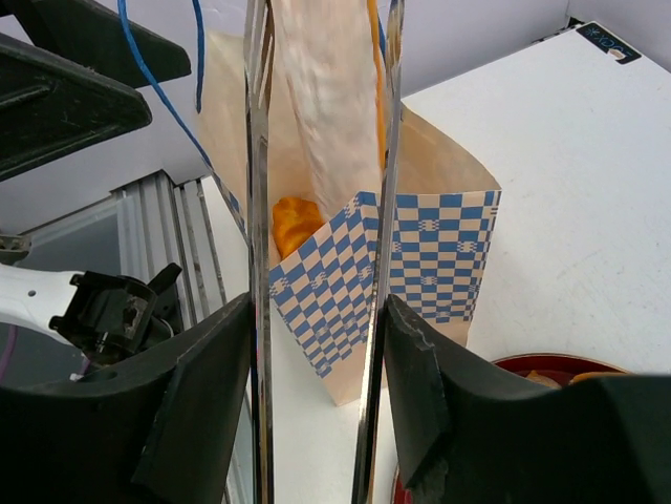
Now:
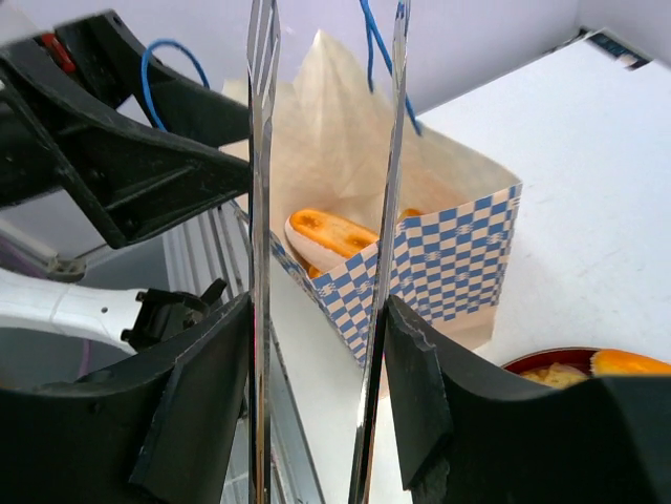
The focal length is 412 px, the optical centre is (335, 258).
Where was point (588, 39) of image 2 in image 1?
[578, 30]
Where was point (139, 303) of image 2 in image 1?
[74, 288]
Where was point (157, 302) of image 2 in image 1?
[96, 287]
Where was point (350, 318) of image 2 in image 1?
[306, 319]
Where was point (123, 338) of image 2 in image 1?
[51, 326]
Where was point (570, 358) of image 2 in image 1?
[544, 365]
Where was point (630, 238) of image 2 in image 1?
[611, 240]
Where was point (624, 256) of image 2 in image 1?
[603, 258]
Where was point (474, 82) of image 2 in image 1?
[459, 68]
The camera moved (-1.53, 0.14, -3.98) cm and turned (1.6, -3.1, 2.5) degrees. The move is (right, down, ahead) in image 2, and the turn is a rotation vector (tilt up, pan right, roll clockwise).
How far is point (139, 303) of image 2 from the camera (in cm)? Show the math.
Match in image 1: (74, 288)
Lens distortion: small
With the camera's turn undone = (74, 288) rotated by (-1.6, 3.1, -2.5) degrees = (105, 309)
Shift in x = 105 - 139 = -34 px
Pixels from centre = 105 - 335 = -230 px
Depth = (focal length * move right - pixels from centre * move ahead) / shift = (412 * (-1.53) - (-230) * (-3.98)) / (-34) = (-630.36 - 915.4) / (-34) = -1545.76 / (-34) = 45.5 cm
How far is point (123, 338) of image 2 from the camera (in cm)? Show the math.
Match in image 1: (51, 326)
Lens distortion: small
With the camera's turn undone = (51, 326) rotated by (-1.6, 3.1, -2.5) degrees = (85, 347)
Shift in x = 85 - 123 = -38 px
Pixels from centre = 85 - 335 = -250 px
Depth = (focal length * move right - pixels from centre * move ahead) / shift = (412 * (-1.53) - (-250) * (-3.98)) / (-38) = (-630.36 - 995) / (-38) = -1625.36 / (-38) = 42.8 cm
